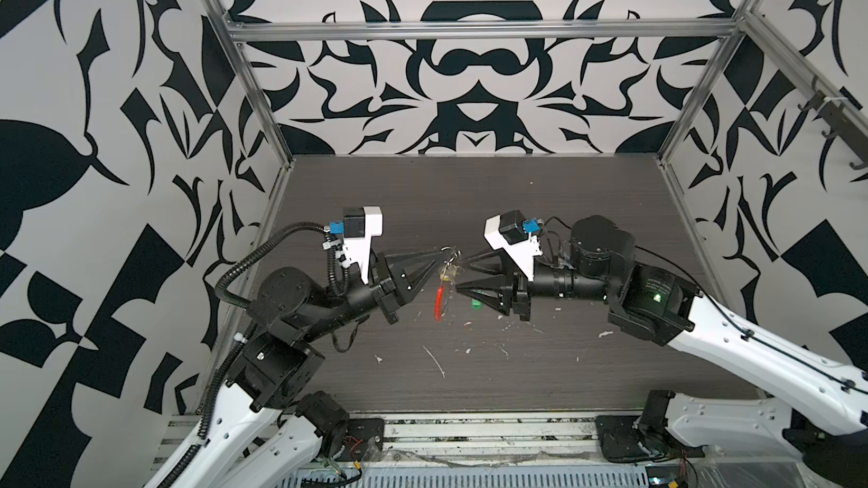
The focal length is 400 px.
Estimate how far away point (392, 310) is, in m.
0.497
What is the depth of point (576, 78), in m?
1.082
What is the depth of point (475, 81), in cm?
108.6
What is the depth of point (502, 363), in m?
0.848
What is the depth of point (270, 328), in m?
0.422
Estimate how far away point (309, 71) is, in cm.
105.5
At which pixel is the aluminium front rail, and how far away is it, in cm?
(451, 436), 76.1 cm
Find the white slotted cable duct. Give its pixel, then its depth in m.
(290, 479), 0.716 m
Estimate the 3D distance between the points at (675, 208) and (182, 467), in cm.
118.0
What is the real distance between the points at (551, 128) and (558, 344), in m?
0.634
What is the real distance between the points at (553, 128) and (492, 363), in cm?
70.2
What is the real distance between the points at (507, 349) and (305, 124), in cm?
86.1
